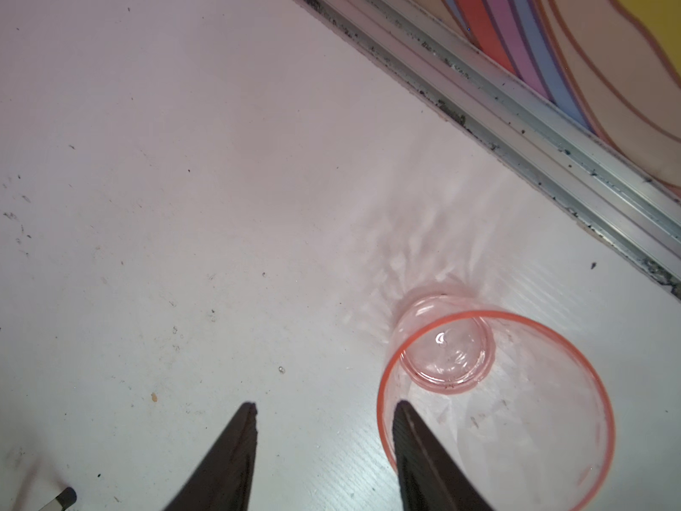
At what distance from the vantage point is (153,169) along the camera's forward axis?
0.23 m

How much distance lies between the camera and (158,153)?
230 millimetres

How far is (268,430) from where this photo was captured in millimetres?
228

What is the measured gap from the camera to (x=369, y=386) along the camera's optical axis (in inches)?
8.37

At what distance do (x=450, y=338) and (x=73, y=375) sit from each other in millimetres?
342

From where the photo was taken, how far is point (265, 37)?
210mm

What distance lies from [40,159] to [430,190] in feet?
1.16

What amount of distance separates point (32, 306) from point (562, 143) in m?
0.49

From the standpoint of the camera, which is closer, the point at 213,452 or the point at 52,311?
the point at 213,452

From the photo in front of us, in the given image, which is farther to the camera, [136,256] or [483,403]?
[136,256]

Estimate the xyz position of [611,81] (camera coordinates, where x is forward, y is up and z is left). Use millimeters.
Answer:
(177, 95, -156)

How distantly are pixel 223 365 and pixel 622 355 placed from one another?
274 millimetres

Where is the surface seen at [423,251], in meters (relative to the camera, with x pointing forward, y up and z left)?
(0.201, 0.003, -0.056)

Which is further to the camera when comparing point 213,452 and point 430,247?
point 430,247

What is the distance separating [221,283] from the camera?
0.23 meters

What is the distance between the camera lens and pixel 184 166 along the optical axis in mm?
226

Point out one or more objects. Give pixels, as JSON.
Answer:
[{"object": "aluminium rail", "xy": [547, 146]}]

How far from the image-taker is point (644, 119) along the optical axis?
184mm
